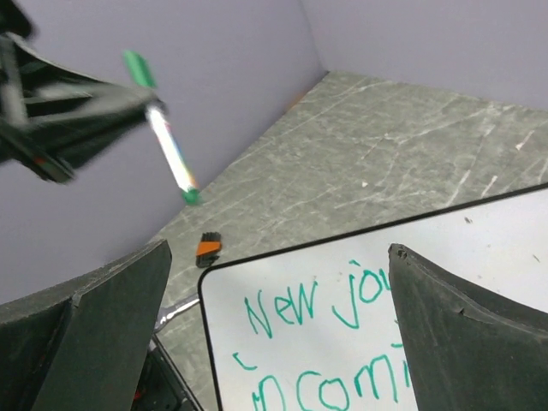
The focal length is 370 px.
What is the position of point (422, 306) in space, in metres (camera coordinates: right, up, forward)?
(0.044, -0.030, 0.107)

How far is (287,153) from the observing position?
0.804 meters

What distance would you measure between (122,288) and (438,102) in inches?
29.04

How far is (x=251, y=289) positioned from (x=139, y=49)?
0.526 m

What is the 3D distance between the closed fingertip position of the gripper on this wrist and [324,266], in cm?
24.0

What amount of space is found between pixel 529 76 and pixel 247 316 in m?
0.583

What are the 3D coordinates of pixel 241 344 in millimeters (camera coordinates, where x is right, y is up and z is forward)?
(-36, -151, 406)

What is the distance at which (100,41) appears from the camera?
25.60 inches

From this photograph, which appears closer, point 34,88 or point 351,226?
point 34,88

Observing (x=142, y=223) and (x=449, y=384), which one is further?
(x=142, y=223)

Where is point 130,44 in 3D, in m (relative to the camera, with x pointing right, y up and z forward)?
(-0.259, 0.291, 0.680)

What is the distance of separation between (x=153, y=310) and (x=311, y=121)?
0.754 meters

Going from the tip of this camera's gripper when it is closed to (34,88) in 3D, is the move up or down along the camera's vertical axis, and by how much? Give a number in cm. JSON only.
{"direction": "up", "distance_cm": 9.8}

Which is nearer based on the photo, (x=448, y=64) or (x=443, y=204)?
(x=443, y=204)

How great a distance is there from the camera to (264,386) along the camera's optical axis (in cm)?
39.2

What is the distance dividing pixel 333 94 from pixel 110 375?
2.791ft

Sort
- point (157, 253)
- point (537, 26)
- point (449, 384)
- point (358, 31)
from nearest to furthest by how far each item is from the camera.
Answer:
1. point (449, 384)
2. point (157, 253)
3. point (537, 26)
4. point (358, 31)

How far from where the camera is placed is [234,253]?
2.248 feet

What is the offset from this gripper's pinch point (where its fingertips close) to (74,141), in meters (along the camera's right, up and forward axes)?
(-0.131, 0.060, 0.097)

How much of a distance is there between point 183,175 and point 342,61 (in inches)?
30.74

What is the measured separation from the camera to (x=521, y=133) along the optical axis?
586mm

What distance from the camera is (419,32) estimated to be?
0.680m

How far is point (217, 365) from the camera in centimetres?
41.4

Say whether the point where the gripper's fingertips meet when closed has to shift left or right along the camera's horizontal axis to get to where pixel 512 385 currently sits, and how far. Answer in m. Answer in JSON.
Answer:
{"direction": "right", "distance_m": 0.041}

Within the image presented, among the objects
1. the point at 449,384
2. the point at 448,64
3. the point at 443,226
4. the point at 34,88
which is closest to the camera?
the point at 449,384

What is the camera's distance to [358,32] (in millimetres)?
795

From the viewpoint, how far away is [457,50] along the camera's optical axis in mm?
644
